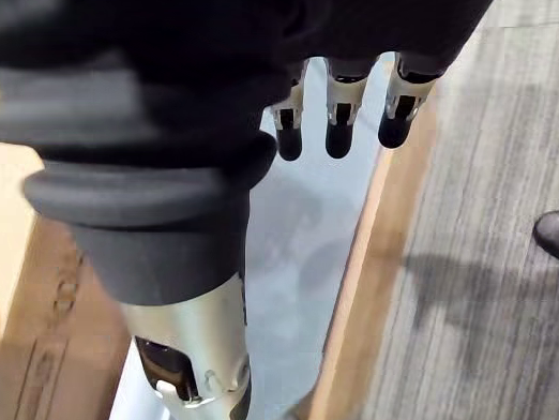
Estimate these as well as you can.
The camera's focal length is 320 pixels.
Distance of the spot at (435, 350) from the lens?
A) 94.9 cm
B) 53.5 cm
B
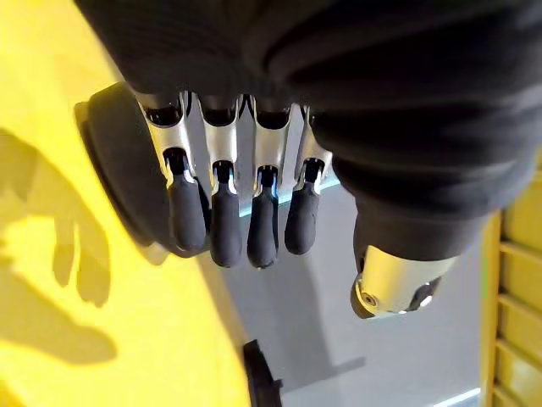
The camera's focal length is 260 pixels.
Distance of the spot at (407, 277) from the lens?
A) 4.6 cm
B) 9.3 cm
B
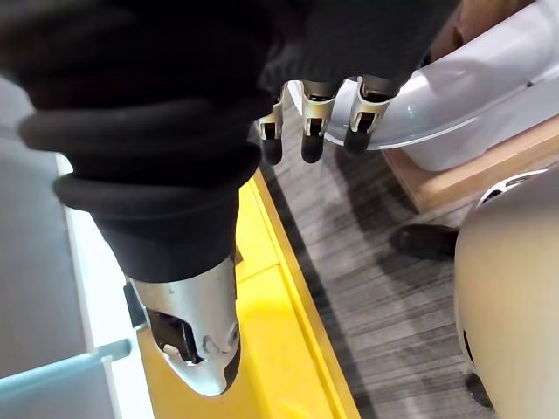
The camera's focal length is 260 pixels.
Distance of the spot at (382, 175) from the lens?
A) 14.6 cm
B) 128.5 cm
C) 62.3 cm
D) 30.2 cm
C
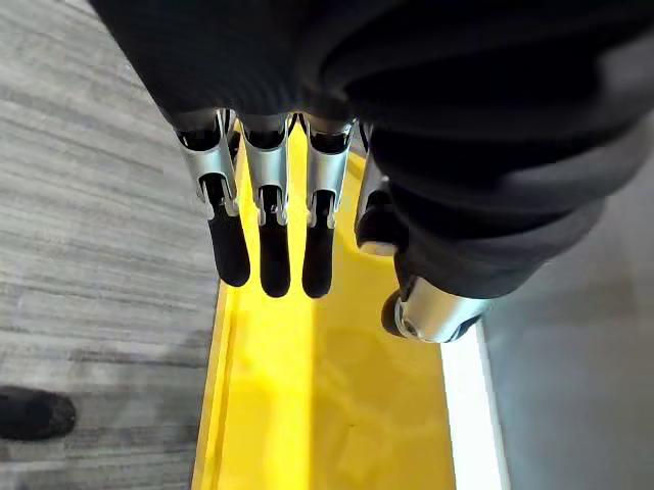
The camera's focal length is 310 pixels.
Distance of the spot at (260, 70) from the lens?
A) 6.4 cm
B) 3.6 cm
A
